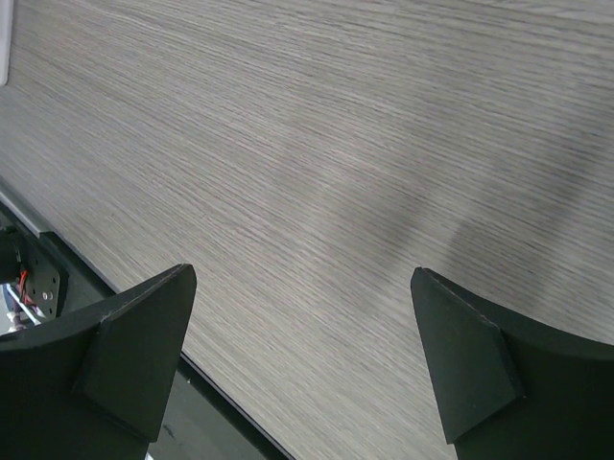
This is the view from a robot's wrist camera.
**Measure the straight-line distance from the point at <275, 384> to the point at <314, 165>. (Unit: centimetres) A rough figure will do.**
15 cm

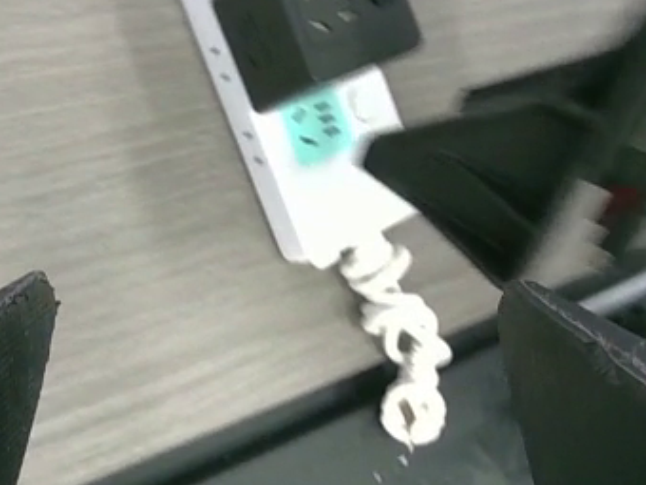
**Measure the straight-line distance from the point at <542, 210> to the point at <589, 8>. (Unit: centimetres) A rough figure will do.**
32 cm

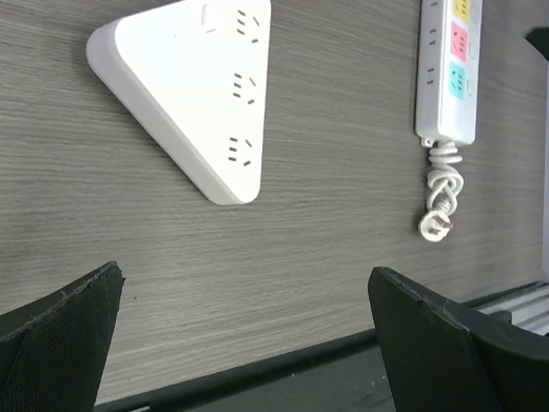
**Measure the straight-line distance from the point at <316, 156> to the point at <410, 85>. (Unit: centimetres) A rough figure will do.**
16 cm

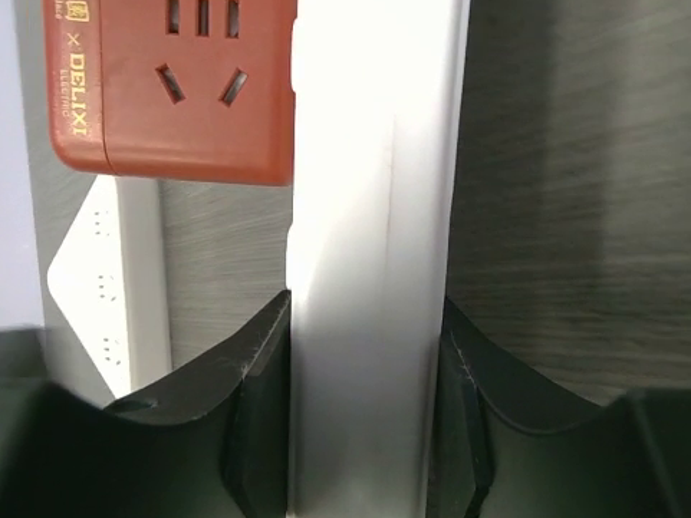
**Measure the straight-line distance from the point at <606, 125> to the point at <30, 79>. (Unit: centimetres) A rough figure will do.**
76 cm

